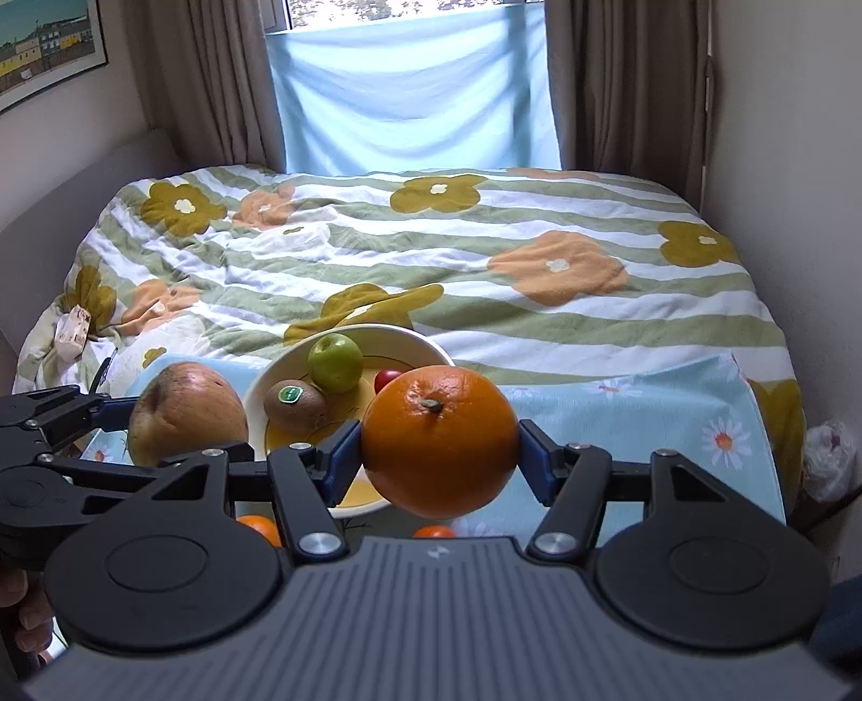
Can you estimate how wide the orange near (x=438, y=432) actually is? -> 49 mm
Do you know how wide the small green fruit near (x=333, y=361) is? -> 51 mm
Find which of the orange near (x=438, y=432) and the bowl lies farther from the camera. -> the bowl
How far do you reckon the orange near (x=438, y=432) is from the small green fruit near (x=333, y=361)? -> 243 mm
